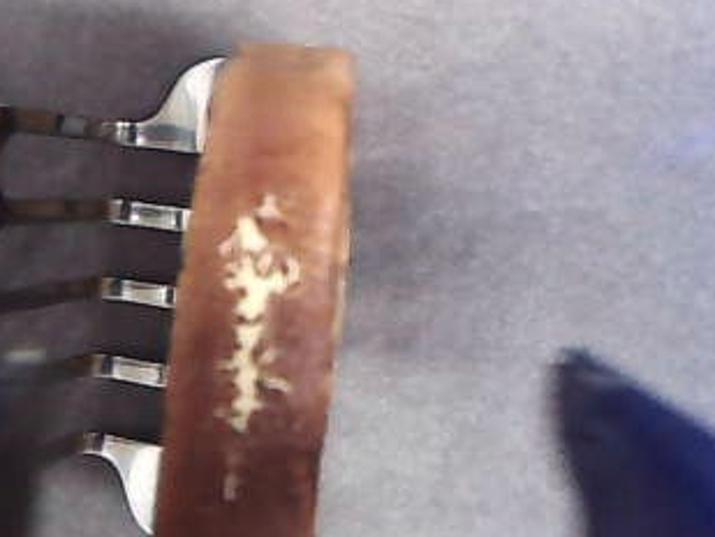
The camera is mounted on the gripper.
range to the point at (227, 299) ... 8.5 cm
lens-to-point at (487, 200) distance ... 25.0 cm
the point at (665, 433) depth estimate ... 10.4 cm
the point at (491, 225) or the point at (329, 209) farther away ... the point at (491, 225)
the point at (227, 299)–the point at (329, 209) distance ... 1.2 cm
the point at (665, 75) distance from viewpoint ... 24.4 cm
